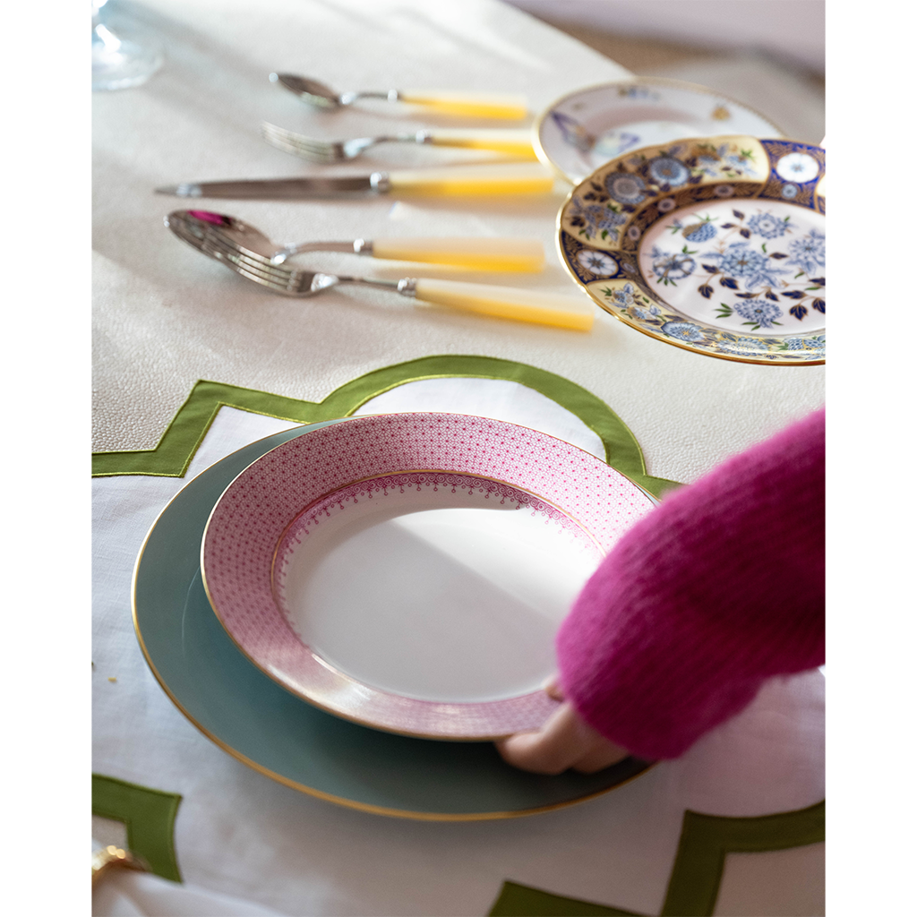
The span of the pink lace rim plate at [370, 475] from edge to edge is 19.6cm.
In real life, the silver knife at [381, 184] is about 27.9cm long.
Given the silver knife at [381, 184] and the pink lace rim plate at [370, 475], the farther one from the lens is the silver knife.
